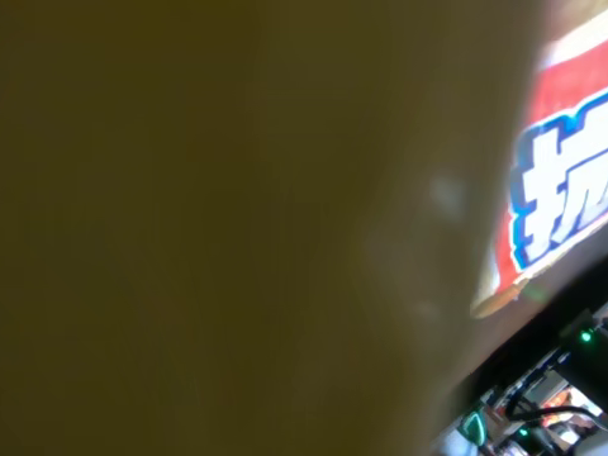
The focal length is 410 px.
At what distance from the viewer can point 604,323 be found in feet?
1.410

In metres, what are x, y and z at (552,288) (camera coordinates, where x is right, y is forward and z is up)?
(0.213, 0.370, -0.052)

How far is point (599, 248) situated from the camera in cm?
39.3

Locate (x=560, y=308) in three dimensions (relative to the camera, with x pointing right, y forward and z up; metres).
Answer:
(0.254, 0.429, -0.080)

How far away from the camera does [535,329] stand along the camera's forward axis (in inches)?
16.47

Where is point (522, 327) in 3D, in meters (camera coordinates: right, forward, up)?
(0.194, 0.383, -0.089)

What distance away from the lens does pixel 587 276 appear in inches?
17.04

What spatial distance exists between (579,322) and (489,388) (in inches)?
4.31

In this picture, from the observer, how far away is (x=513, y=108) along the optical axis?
0.443ft

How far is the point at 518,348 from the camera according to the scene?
0.415 metres

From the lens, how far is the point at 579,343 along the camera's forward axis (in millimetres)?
421

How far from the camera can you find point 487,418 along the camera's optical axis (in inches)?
16.89

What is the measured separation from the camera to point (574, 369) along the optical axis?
0.423 metres
